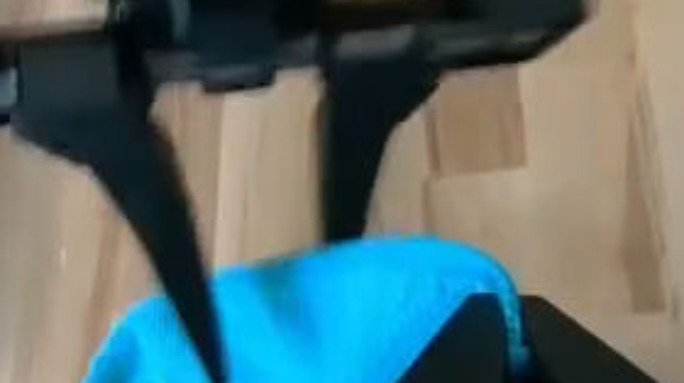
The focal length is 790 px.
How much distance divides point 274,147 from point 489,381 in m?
0.273

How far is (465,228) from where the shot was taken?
0.993ft

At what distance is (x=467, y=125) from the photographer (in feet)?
1.045

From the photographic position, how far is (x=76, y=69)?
0.158 meters

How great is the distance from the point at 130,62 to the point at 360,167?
0.051m

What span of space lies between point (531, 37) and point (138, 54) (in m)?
0.083

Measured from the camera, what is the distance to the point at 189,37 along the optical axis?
157mm

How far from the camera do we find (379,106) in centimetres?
17.2

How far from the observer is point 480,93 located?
1.056ft

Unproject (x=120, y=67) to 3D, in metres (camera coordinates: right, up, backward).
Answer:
(-0.042, 0.024, -0.159)

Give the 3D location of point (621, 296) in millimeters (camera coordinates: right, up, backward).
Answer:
(101, -38, -274)

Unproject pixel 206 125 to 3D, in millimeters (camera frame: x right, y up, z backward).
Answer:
(-58, 29, -358)

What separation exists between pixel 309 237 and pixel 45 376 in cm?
12.1

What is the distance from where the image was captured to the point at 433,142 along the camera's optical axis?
0.321 meters

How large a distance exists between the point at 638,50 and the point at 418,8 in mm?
170

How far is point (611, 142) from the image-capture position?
0.297 meters

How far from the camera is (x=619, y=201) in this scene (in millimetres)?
287
